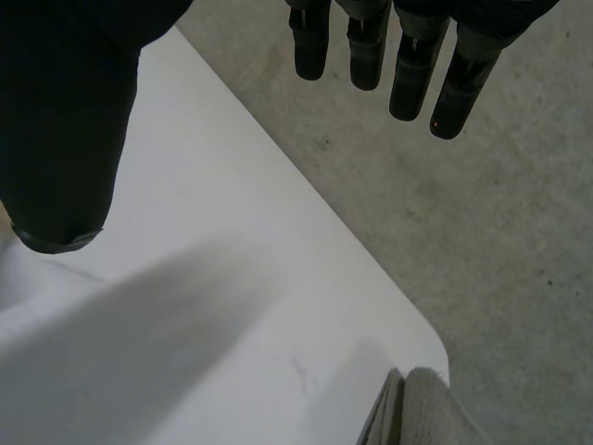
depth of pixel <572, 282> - 59 cm.
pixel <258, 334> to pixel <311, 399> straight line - 8 cm.
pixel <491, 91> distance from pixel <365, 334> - 42 cm.
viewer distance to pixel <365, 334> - 48 cm.
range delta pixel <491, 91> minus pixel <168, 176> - 18 cm.
